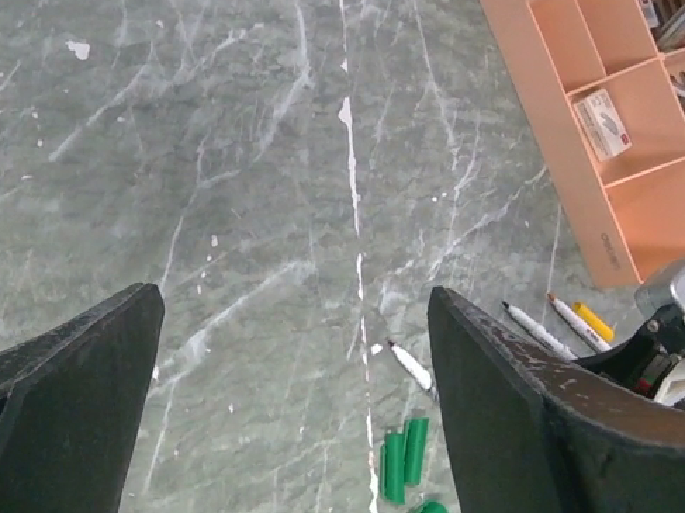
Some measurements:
Prompt: If a conveyor moved the white pen seen at x=566, y=315 sideways until it reached the gripper, would it carry the white pen seen at x=566, y=315 left or right in the camera image?
Response: left

Prompt: After a left-right mirror of this image, would the white pen seen at x=566, y=315 sit in the left or right half?
Response: left

